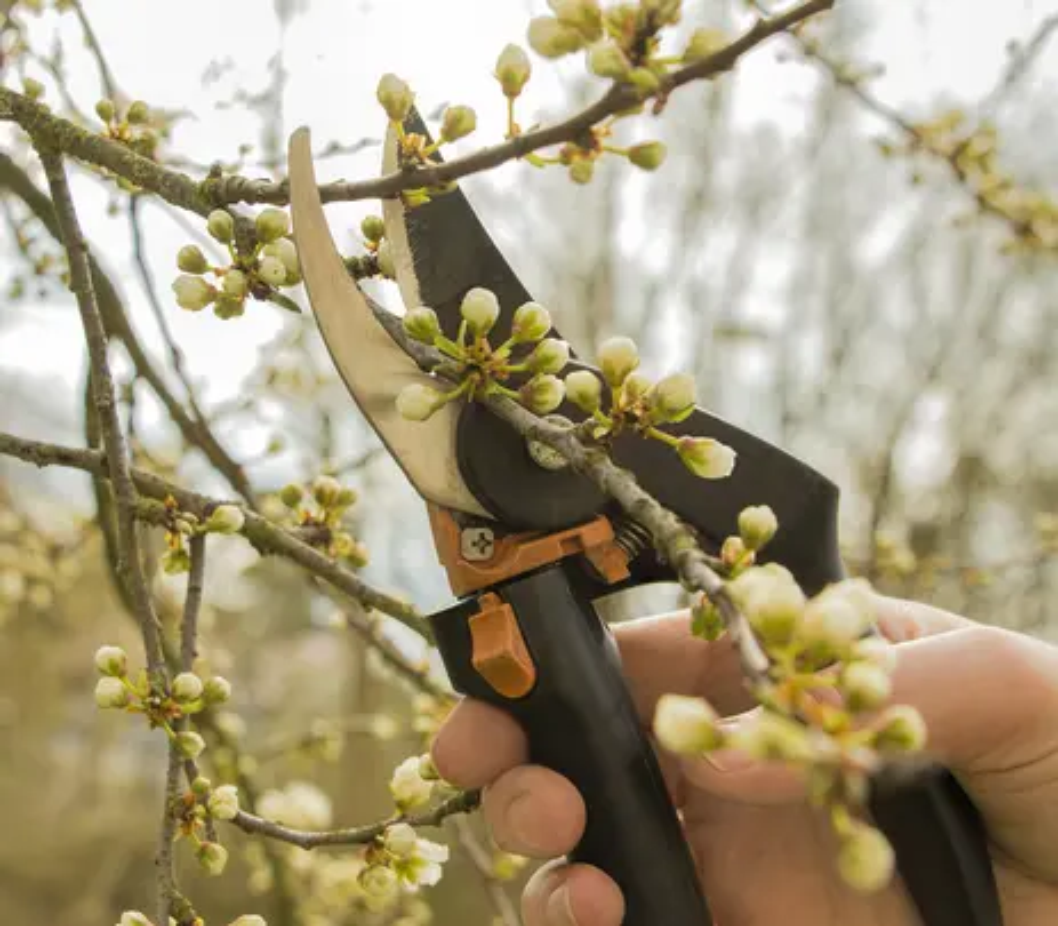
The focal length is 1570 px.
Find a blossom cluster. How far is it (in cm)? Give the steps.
Position in the image: (805, 693)
Edge pixels: (741, 515), (883, 885)
Size in pixels = √((883 - 741)² + (885 - 515)²) = 396 px
Real size ≈ 5.3 cm
Depth = focal length · real size / size in pixels = 1570 · 5.3 / 396 = 21.0 cm
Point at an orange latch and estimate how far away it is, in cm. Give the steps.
Position in the image: (522, 552)
Edge pixels: (437, 554), (622, 552)
Size in pixels = √((622 - 437)² + (554 - 552)²) = 185 px
Real size ≈ 3.9 cm
Depth = focal length · real size / size in pixels = 1570 · 3.9 / 185 = 33.1 cm
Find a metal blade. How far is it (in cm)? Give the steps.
Position in the image: (371, 348)
Edge pixels: (293, 133), (453, 508)
Size in pixels = √((453 - 293)² + (508 - 133)²) = 408 px
Real size ≈ 8.0 cm
Depth = focal length · real size / size in pixels = 1570 · 8.0 / 408 = 30.8 cm
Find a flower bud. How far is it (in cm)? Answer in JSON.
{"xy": [867, 858], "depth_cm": 20.2}
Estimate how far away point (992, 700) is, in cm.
32.5
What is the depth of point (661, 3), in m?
0.239
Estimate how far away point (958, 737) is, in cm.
32.8
